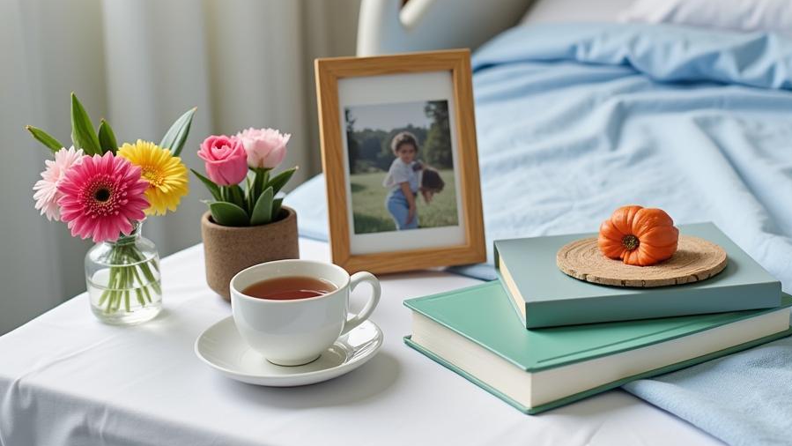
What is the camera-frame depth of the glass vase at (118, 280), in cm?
102.3
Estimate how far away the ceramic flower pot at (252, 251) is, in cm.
104.9
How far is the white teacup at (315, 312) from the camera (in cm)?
88.2
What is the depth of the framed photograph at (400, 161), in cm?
110.5
